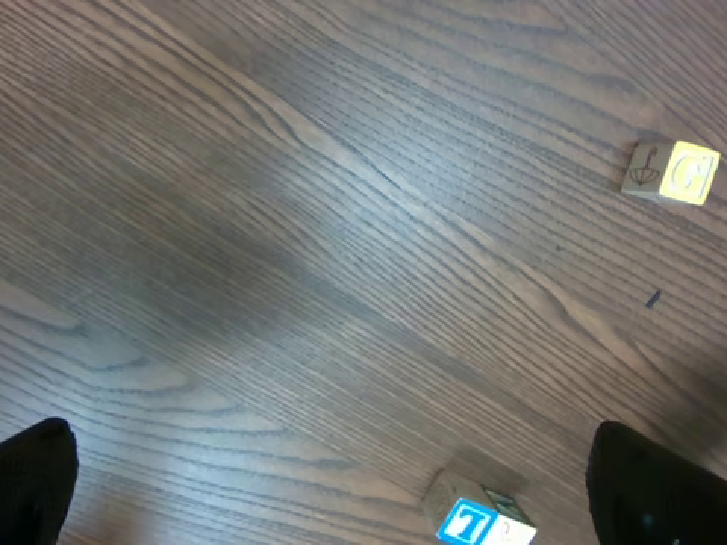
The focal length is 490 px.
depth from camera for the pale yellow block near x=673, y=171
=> 28.1 cm from the camera.
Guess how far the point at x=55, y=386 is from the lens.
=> Roughly 26.5 cm.
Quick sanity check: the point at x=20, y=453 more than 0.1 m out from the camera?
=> no
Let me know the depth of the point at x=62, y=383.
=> That's 26.6 cm.
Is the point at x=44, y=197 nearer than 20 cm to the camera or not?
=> no
